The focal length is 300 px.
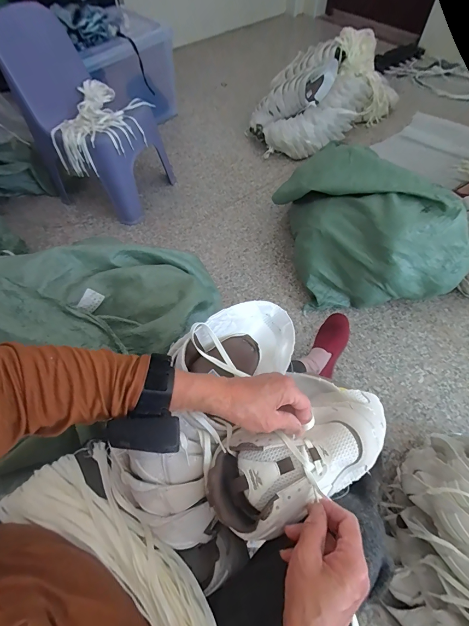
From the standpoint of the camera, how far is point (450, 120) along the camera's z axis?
1.454 meters

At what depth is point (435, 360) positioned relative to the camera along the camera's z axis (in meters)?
0.909

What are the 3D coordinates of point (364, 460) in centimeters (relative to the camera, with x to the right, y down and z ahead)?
(16.1, 18.2, 37.6)

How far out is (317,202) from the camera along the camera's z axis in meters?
0.942

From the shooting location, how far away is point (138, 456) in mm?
393

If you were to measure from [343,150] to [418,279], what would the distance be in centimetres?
44.5

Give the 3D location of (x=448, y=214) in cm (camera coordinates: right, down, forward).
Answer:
(53.8, -24.8, 76.7)

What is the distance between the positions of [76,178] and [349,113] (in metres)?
1.233

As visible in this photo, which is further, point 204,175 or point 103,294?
point 204,175

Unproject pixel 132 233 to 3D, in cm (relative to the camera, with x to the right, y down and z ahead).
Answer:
(-40.0, -31.1, 119.1)

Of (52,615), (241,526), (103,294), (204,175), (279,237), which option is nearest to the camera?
(52,615)

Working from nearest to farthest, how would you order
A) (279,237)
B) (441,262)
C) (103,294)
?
(103,294) → (441,262) → (279,237)

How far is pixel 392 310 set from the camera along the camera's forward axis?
99.8cm

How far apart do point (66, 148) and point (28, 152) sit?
431 millimetres

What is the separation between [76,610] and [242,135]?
1696 mm

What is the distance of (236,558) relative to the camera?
1.387 ft

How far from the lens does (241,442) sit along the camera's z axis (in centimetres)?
37.4

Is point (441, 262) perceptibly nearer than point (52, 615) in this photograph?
No

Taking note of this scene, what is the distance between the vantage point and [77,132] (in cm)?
100.4

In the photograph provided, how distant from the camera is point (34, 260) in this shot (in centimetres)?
61.3

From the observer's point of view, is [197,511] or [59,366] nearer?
[59,366]

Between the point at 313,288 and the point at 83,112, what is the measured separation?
38.11 inches

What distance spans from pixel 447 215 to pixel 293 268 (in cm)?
47.0
